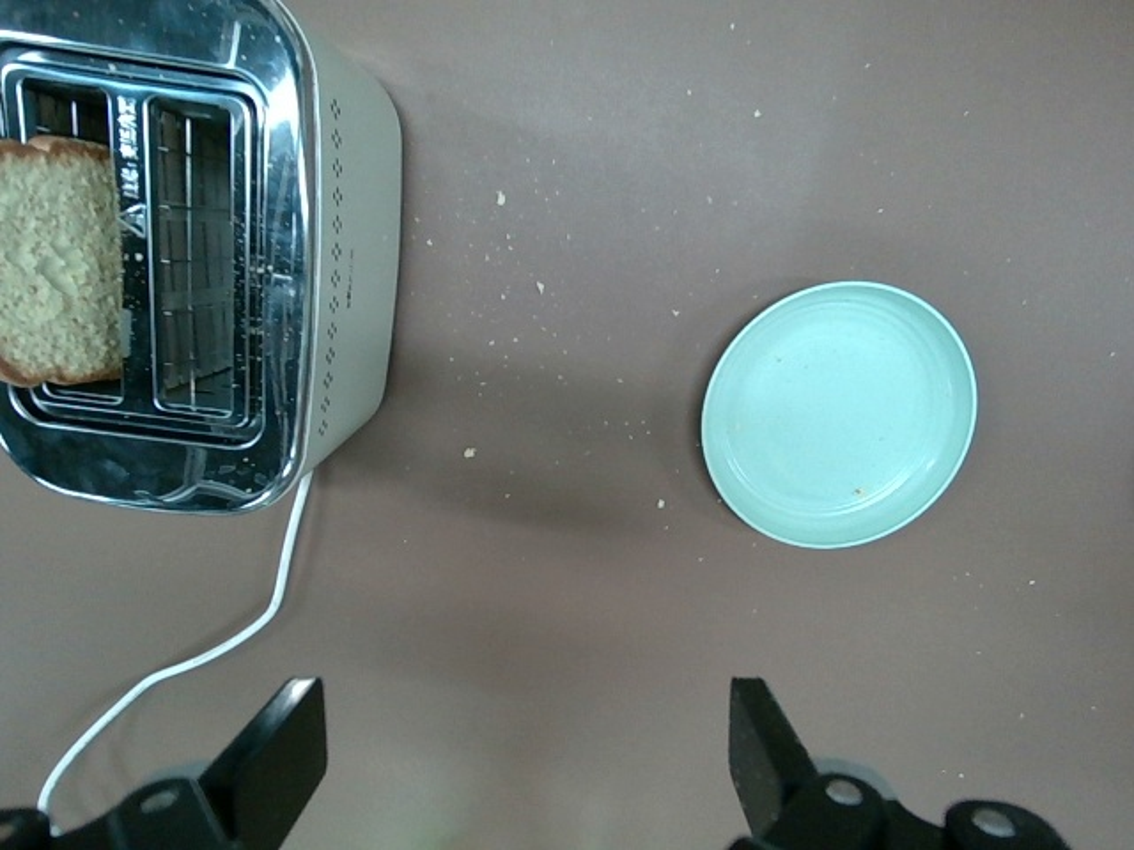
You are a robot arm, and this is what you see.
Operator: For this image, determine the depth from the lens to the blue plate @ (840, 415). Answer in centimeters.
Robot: That's 50.9 centimeters.
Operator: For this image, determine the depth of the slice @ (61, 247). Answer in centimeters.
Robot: That's 29.5 centimeters.
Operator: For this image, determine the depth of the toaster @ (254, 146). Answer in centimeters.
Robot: That's 29.2 centimeters.
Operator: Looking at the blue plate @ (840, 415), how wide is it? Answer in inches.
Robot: 7.8 inches or so.
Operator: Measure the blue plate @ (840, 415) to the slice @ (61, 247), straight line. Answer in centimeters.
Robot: Best guess: 47.7 centimeters.
